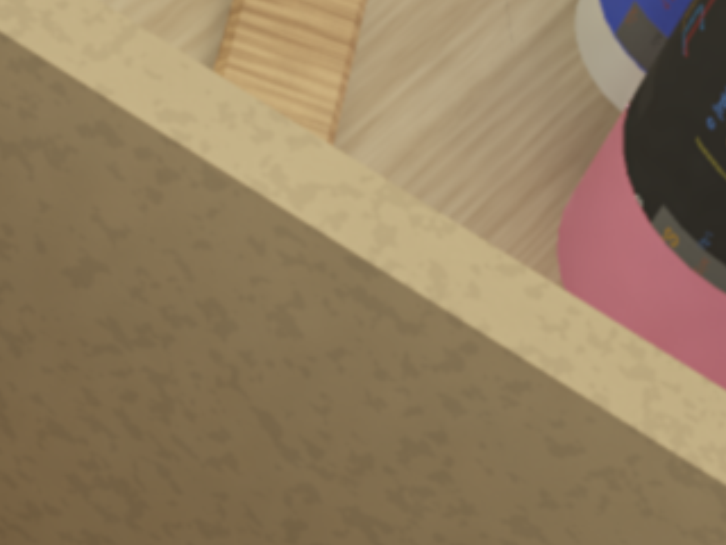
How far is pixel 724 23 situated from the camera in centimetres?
49.0

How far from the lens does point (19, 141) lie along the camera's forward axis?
27.7cm

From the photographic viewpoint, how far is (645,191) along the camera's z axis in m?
0.523

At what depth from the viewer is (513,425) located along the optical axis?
27.0cm
